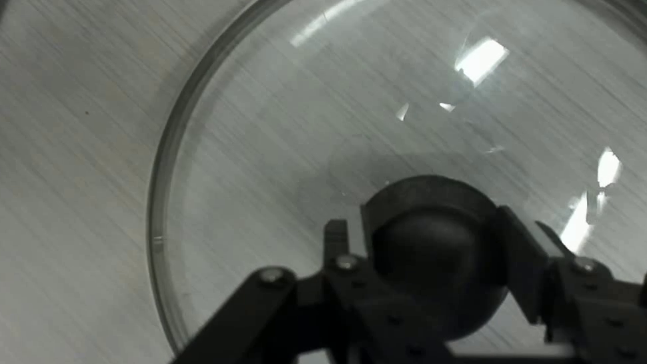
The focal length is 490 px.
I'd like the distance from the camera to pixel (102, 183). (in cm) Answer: Roughly 26.0 centimeters
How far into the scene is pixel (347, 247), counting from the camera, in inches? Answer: Roughly 5.5 inches
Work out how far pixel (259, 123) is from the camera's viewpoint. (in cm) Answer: Roughly 23.4 centimeters
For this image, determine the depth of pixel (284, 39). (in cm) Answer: Roughly 22.6 centimeters
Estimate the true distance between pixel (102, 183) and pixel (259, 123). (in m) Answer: Roughly 0.093 meters
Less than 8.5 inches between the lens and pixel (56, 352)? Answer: No
